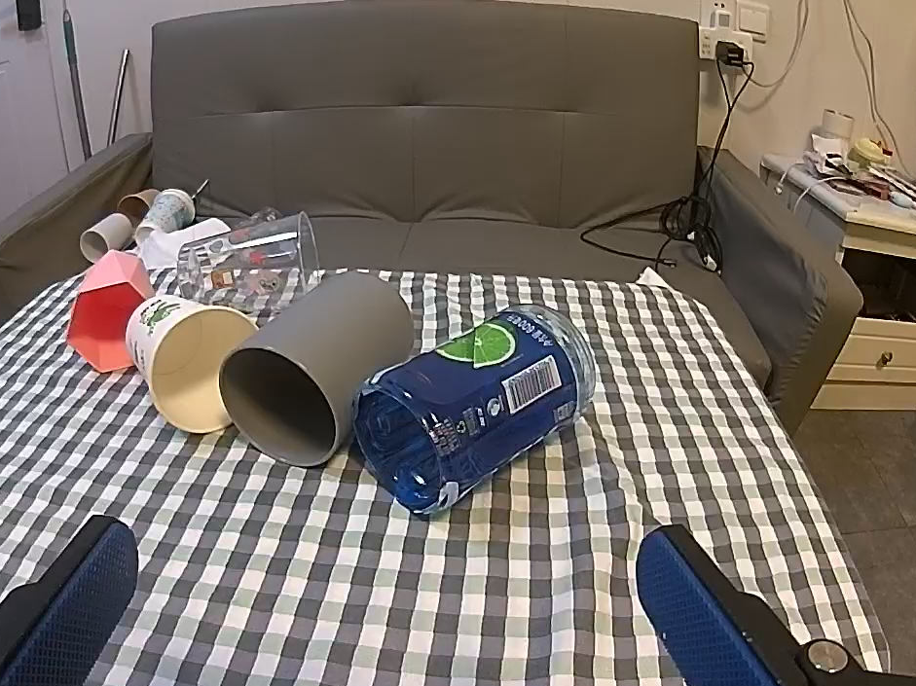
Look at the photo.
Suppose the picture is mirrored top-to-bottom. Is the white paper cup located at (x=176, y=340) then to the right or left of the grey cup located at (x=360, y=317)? left
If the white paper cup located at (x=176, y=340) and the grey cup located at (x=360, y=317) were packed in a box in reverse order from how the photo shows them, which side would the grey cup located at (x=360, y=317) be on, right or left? left
